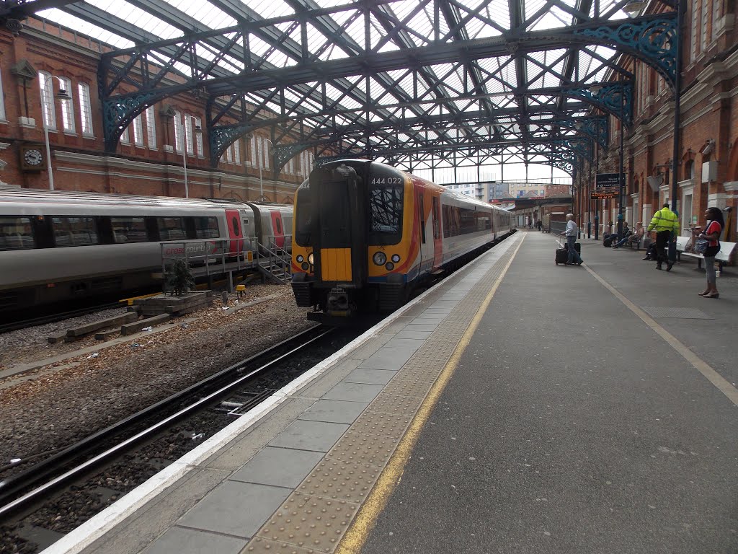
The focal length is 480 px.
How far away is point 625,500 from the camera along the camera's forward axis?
264cm

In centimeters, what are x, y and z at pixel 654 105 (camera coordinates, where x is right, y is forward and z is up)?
(1195, 2017, 718)

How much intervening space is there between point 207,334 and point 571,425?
698 centimetres

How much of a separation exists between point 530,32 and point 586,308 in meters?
11.1

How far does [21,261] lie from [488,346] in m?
9.77

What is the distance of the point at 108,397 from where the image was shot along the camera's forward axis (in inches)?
226

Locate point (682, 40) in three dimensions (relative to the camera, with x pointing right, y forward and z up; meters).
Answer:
(10.44, 16.00, 7.87)

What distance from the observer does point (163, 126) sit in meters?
26.2

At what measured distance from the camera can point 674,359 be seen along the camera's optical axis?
5.11m

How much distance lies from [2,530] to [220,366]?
3.69 meters

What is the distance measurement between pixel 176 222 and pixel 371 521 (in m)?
13.8

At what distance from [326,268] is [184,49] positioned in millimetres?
15533

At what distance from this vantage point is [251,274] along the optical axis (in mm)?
16719

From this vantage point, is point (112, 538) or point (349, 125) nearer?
point (112, 538)

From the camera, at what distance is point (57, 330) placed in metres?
9.57

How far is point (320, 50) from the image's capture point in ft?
57.4

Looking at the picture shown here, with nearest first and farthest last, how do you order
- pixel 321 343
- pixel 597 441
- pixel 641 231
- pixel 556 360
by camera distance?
1. pixel 597 441
2. pixel 556 360
3. pixel 321 343
4. pixel 641 231

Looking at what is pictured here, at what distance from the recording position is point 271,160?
3731 cm

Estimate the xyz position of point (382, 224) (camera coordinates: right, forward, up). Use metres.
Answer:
(0.23, 8.23, 0.89)

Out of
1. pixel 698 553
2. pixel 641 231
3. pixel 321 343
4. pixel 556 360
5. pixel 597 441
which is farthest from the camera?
pixel 641 231

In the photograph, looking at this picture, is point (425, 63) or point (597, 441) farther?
point (425, 63)

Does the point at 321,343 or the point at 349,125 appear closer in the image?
the point at 321,343

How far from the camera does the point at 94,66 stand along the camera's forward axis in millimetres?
21953
